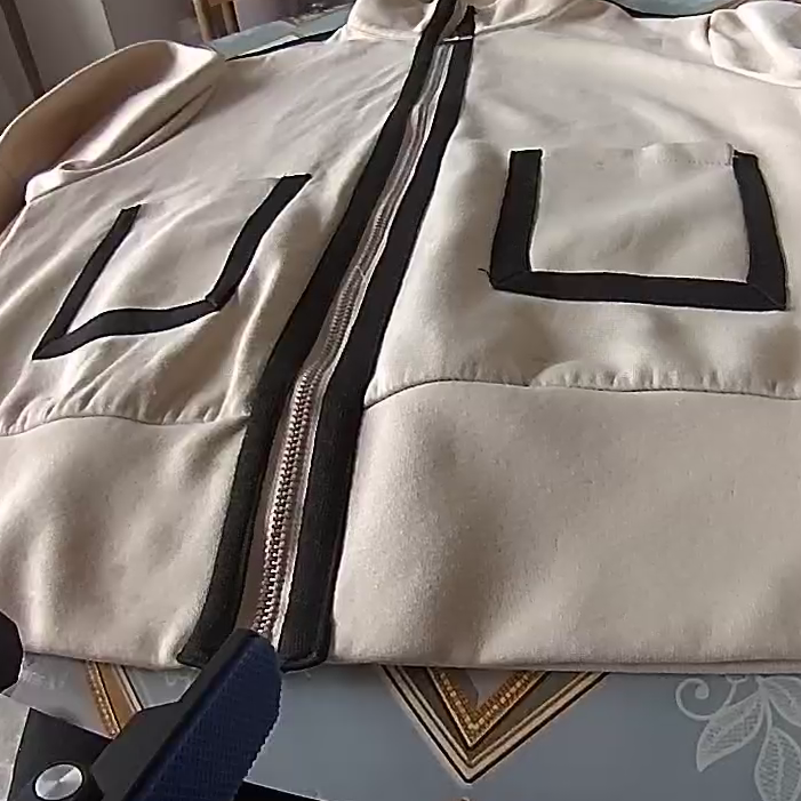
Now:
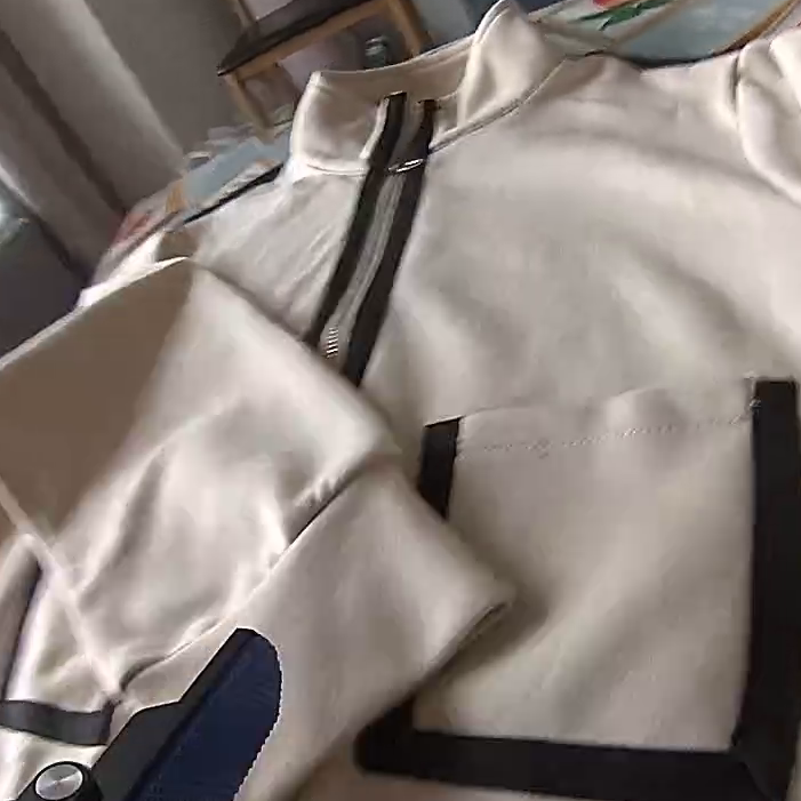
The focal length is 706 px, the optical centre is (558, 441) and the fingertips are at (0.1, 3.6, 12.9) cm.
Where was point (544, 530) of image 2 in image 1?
[605, 196]
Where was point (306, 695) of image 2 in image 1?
[437, 263]
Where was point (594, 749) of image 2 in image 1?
[661, 279]
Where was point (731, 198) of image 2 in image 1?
[707, 75]
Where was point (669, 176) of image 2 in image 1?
[664, 63]
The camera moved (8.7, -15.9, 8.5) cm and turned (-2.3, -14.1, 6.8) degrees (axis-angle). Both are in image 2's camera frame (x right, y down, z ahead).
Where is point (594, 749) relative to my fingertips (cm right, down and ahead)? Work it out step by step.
Match in image 1: (661, 279)
Lens distortion: large, but it has little effect on this depth
Without the rotation = (661, 279) rotated by (2.3, 14.1, -6.8) degrees = (827, 214)
Disparity in y = 214 − 749 = -535 px
Pixels from centre = 214 − 441 = -227 px
Depth = (focal length × move down − pixels from centre × move ahead) / disparity = (706 × (-15.9) − (-227) × 8.5) / (-535) = (-11225.4 − (-1929.5)) / (-535) = -9295.9 / (-535) = 17.4 cm
Right of the camera ≈ 1.0 cm
Down from the camera ≈ 8.1 cm
From the fingertips = (right, down, depth) − fingertips = (1.0, 8.1, 17.4) − (0.1, 3.6, 12.9) = (0.9, 4.5, 4.5) cm
Would closing now pinch that exact spot? no
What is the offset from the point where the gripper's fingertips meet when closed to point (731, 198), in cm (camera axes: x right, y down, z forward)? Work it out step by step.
Match in image 1: (707, 75)
Lens distortion: too large to triangulate
Depth ≈ 26.5 cm
Right of the camera ≈ 7.0 cm
Down from the camera ≈ -9.8 cm
From the fingertips = (right, down, depth) − fingertips = (7.0, -9.8, 26.5) − (0.1, 3.6, 12.9) = (6.9, -13.4, 13.6) cm
Would closing now pinch that exact spot? no
